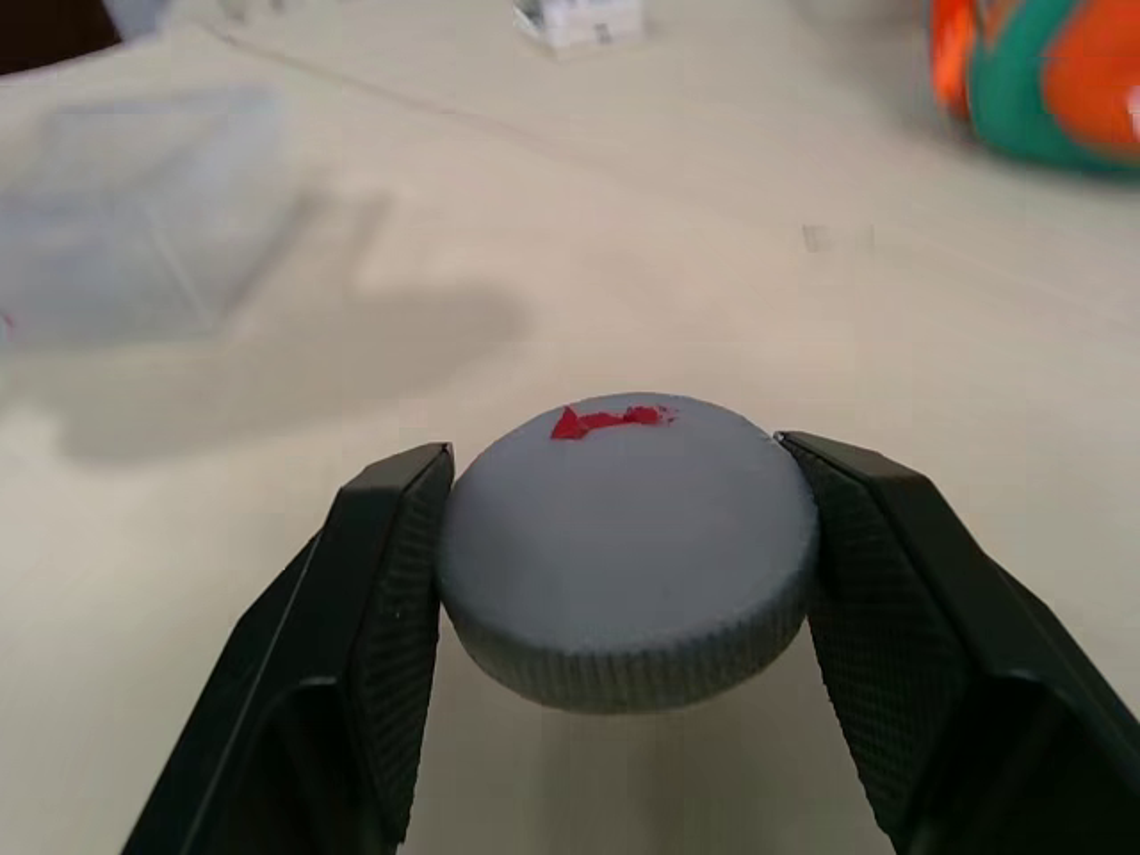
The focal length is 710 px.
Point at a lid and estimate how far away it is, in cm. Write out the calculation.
Position in the image: (624, 544)
Opposite edges: (439, 553), (816, 553)
Span in pixels = 816 - 439 = 377 px
Actual span ≈ 4.3 cm
Depth = focal length × actual span / span in pixels = 710 × 4.3 / 377 = 8.1 cm
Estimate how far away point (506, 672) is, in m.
0.07
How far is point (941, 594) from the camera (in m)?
0.06
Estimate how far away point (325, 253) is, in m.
0.26
